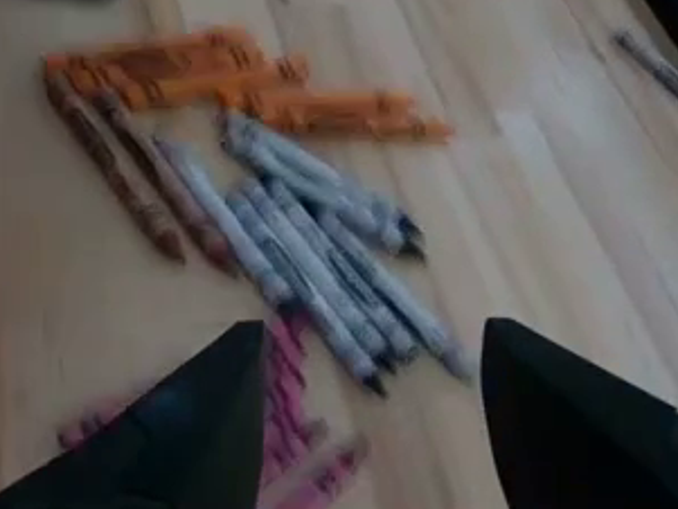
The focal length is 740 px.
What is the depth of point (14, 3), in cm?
29.6
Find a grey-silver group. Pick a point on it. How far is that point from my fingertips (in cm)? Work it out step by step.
Where the fingertips would meet: pixel (381, 351), depth: about 10.9 cm
Grey-silver group: pixel (296, 219), depth: about 27.4 cm
Forward = object depth - fingertip depth = 27.4 - 10.9 = 16.5 cm
Right of the fingertips: about -1.6 cm
Down from the fingertips: about -2.1 cm
Straight-line distance = sqrt(forward^2 + right^2 + down^2) = sqrt(16.5^2 + (-1.6)^2 + (-2.1)^2) = 16.7 cm
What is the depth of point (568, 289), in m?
0.30
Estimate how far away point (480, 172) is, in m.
0.33
